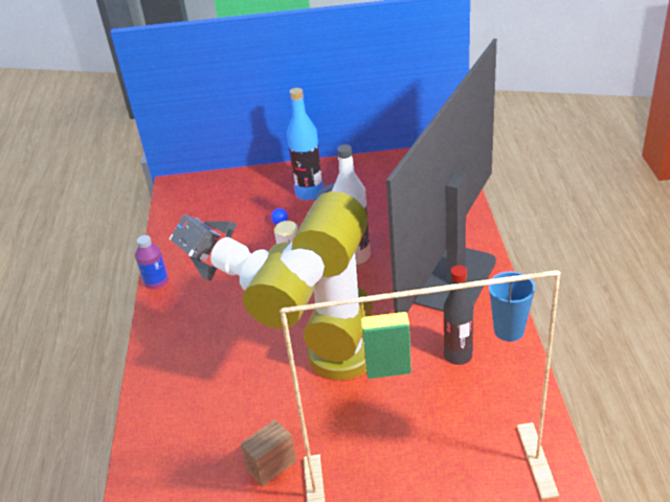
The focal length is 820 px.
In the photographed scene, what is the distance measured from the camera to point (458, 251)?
1790 mm

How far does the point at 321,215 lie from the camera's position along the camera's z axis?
1.478 metres

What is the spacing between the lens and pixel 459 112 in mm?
1658

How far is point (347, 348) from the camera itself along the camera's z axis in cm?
162.1

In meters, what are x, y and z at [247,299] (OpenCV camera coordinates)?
(-0.157, 0.088, 1.492)

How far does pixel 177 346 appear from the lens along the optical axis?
1.795 meters

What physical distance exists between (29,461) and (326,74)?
5.183ft

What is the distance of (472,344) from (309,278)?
0.394m

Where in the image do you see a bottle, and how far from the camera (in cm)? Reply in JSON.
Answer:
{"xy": [304, 150], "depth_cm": 207.3}

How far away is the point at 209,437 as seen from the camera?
1595 millimetres

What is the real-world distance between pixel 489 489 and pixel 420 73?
1160mm

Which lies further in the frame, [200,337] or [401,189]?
[200,337]

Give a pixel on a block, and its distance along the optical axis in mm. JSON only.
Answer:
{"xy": [268, 452], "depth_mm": 1461}

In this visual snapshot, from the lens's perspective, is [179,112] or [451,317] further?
[179,112]

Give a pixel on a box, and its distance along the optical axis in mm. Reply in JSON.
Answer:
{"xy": [195, 237], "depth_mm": 1616}

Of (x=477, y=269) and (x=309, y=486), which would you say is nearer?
(x=309, y=486)

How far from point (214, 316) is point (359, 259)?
0.363m

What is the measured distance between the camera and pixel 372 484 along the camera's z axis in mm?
1478

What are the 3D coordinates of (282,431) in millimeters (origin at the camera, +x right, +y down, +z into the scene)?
(-95, 326, 1491)

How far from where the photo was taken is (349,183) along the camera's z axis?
1823 millimetres
